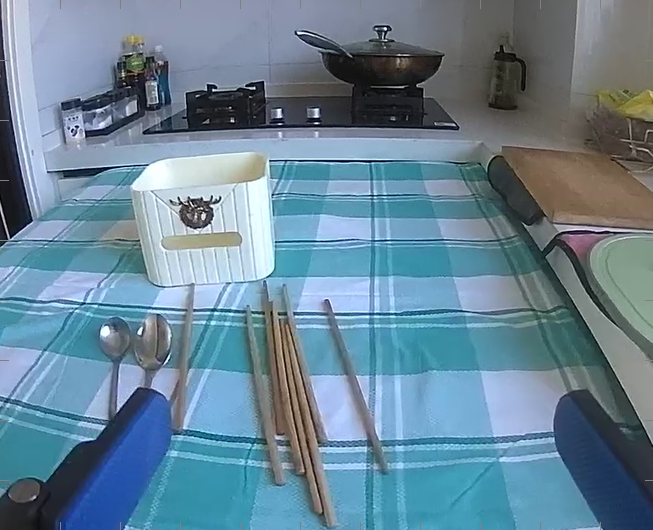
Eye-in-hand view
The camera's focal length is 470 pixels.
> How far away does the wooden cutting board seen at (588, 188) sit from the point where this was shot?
Somewhere near 594 mm.
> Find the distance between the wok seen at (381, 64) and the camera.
Around 1012 mm.
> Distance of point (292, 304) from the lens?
It's roughly 516 mm from the lens.
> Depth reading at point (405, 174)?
I'd estimate 885 mm.
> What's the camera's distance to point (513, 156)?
Approximately 741 mm.
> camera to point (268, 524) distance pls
That's 276 mm.
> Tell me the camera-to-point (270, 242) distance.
Roughly 558 mm.
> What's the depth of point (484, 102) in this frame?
Maybe 1371 mm.
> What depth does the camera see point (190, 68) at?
1426 mm from the camera.
